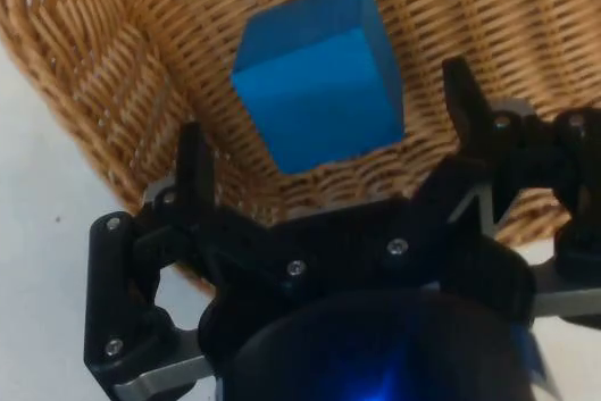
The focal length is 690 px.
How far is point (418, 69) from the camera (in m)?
0.29
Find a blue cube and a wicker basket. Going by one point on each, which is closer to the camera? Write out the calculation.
Blue cube: at (317, 78), depth ≈ 24.1 cm
Wicker basket: at (122, 11), depth ≈ 29.1 cm
Comparison: 24.1 < 29.1
Closer to the camera: blue cube
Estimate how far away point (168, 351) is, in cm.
15.4
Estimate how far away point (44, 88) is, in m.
0.27
